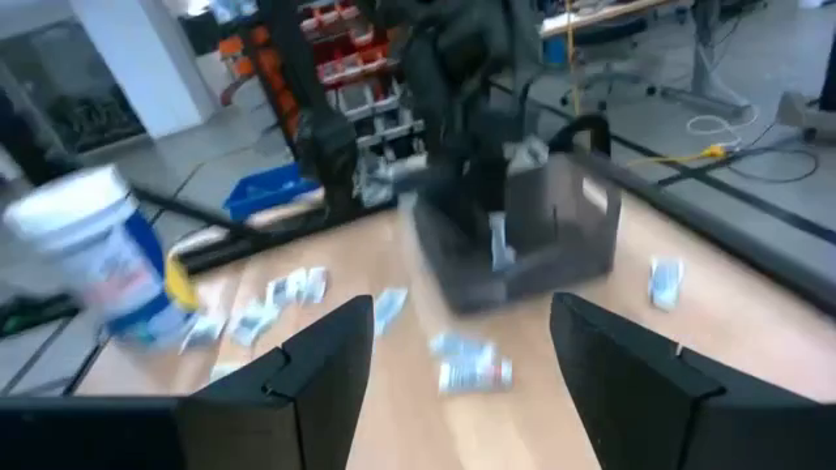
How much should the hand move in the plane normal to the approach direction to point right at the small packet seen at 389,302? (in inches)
Left 1.7 in, down 7.2 in
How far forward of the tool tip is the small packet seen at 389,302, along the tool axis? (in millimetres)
Roughly 333 mm
